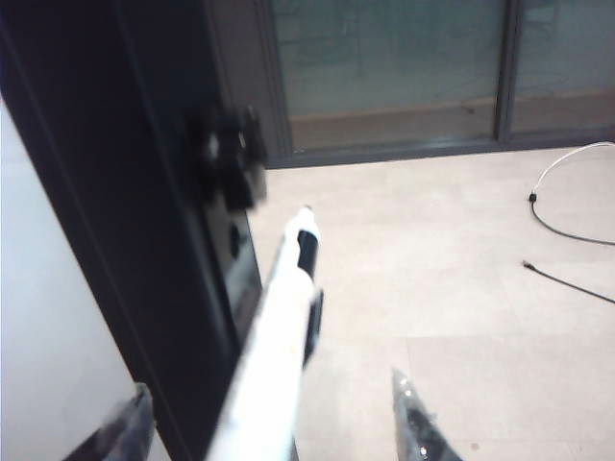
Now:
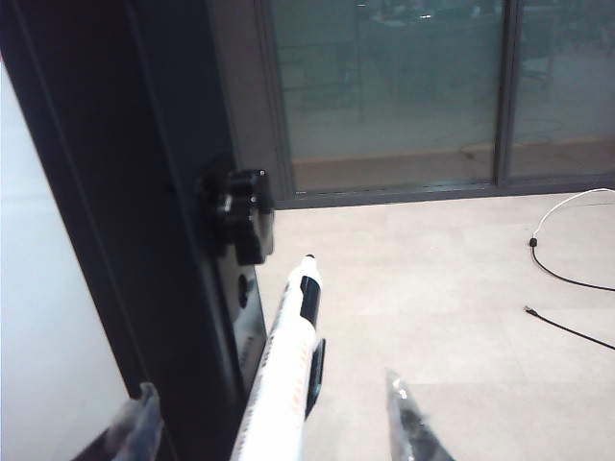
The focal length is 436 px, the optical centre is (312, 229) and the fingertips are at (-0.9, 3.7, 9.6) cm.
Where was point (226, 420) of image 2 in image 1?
[218, 373]
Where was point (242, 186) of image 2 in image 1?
[230, 129]
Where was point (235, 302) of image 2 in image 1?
[227, 252]
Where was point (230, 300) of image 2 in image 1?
[220, 250]
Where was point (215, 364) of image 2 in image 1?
[206, 316]
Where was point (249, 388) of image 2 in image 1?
[242, 340]
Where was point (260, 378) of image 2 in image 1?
[255, 328]
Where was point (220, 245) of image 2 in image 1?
[207, 190]
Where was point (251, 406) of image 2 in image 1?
[244, 355]
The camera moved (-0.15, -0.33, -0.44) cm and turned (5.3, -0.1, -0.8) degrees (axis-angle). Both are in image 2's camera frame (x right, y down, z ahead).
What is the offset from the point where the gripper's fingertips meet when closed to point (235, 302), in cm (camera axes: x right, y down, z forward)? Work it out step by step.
In image 1: (227, 252)
Lens distortion: small
Without the rotation = (227, 252) rotated by (-5.3, 0.1, 0.8) degrees = (226, 292)
Shift in y = 292 - 302 = -10 px
Pixels from centre = 292 - 229 = 63 px
Depth = (focal length * move down - pixels from centre * move ahead) / shift = (436 * (-0.33) - 63 * (-0.44)) / (-10) = (-143.88 - (-27.72)) / (-10) = -116.16 / (-10) = 11.6 cm
Right of the camera = (x - centre x) * depth / focal length = (235 - 312) * 11.6 / 436 = -2.0 cm
Down from the camera = (y - centre y) * depth / focal length = (302 - 229) * 11.6 / 436 = 1.9 cm
Offset = (right, down, depth) - fingertips = (-2.0, 1.9, 11.6) - (-0.9, 3.7, 9.6) = (-1.1, -1.8, 2.0) cm
Between the fingers? no
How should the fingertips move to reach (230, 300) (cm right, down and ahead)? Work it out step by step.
In image 1: (220, 250)
Lens distortion: small
Without the rotation = (220, 250) rotated by (-5.3, 0.1, 0.8) degrees = (219, 289)
Shift in x = 219 - 230 = -11 px
Pixels from centre = 219 - 312 = -93 px
Depth = (focal length * move right - pixels from centre * move ahead) / shift = (436 * (-0.15) - (-93) * (-0.44)) / (-11) = (-65.4 - 40.92) / (-11) = -106.32 / (-11) = 9.7 cm
Right of the camera = (x - centre x) * depth / focal length = (230 - 312) * 9.7 / 436 = -1.8 cm
Down from the camera = (y - centre y) * depth / focal length = (300 - 229) * 9.7 / 436 = 1.6 cm
Offset = (right, down, depth) - fingertips = (-1.8, 1.6, 9.7) - (-0.9, 3.7, 9.6) = (-0.9, -2.1, 0.1) cm
Between the fingers? maybe
